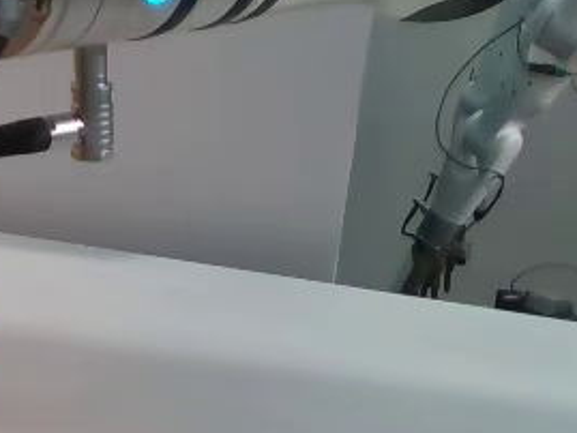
less depth (the point at [361, 251] vs the point at [224, 103]) = point at [224, 103]
less depth (the point at [56, 393] vs the point at [408, 69]) = point at [56, 393]
less depth (the point at [176, 178] vs the point at [112, 318]) = point at [112, 318]
depth to the point at [303, 228] (millimeters) = 788
